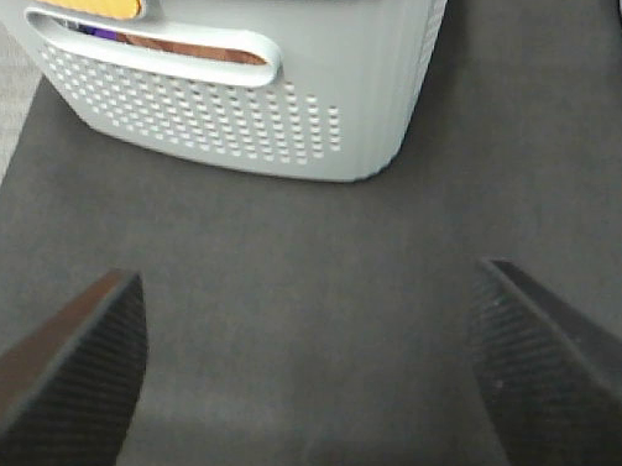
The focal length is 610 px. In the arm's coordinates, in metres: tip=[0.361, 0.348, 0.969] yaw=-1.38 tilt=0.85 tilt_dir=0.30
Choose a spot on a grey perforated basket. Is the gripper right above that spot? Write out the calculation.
Grey perforated basket: pixel (280, 114)
Going straight down, the gripper lands at: (344, 408)
Gap right in the image: about -0.026 m
Gap up in the image: about 0.134 m
Image right, in the arm's axes = (cos(yaw), sin(yaw)) = (cos(-1.38), sin(-1.38)) = (0.190, -0.982)
Image up, in the arm's axes = (-sin(yaw), cos(yaw)) = (0.982, 0.190)
Move = gap right * image right + gap up * image up = -0.026 * (0.190, -0.982) + 0.134 * (0.982, 0.190) = (0.127, 0.051) m
Target = tip + move = (0.361, 0.348) + (0.127, 0.051) = (0.488, 0.399) m
Length of the move = sqrt(0.127^2 + 0.051^2) = 0.137 m
Lined up (within 0.02 m)? 0.137 >= 0.02, so no
